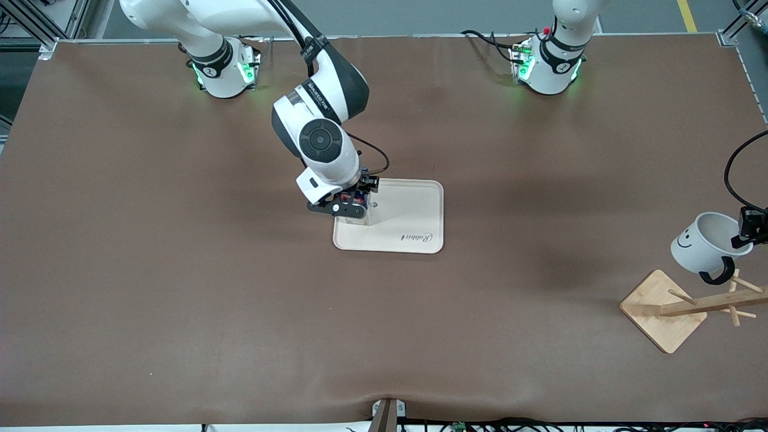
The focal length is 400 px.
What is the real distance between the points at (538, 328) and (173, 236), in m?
1.029
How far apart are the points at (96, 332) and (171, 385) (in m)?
0.258
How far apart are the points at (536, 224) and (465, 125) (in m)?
0.370
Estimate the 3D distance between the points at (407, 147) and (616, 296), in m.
0.706
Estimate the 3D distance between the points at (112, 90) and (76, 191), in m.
0.364
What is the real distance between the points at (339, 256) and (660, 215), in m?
0.911
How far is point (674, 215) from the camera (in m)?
1.117
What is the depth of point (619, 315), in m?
1.022
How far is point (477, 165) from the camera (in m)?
1.183
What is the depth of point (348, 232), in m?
1.114
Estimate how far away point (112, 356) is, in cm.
101.2
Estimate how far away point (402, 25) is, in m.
2.389
